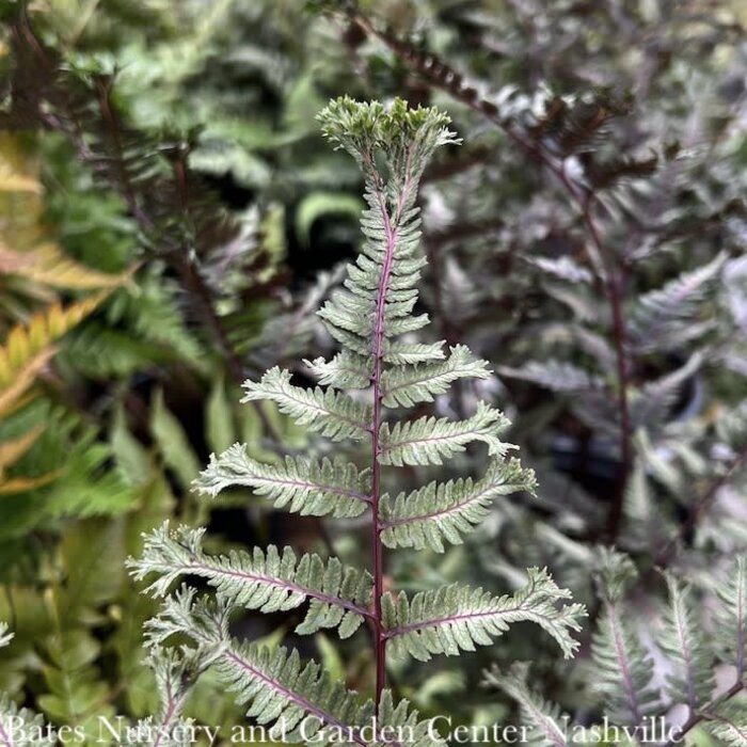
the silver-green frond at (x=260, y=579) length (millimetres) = 85
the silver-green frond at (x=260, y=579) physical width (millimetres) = 22
